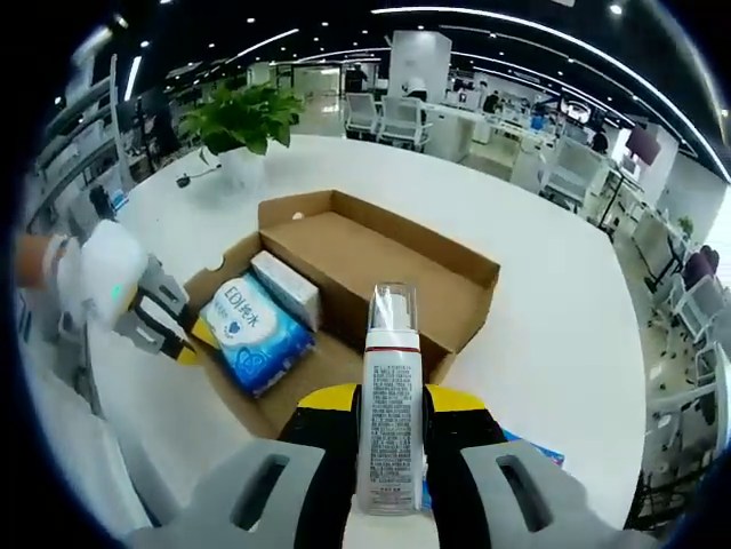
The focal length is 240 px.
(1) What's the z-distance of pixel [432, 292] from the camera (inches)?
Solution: Around 10.7 in.
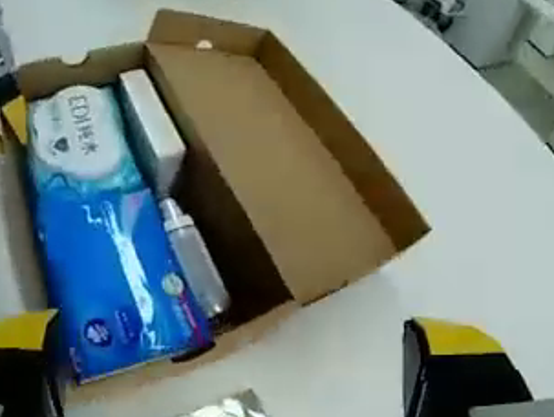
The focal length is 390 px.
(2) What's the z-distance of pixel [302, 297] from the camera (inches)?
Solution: Around 10.1 in.
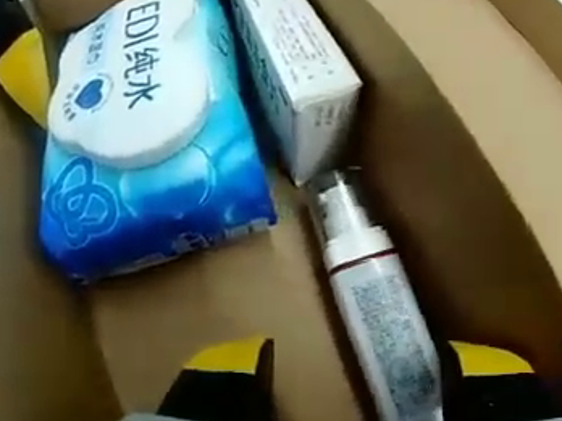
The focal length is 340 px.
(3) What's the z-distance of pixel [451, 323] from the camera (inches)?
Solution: Around 4.2 in.
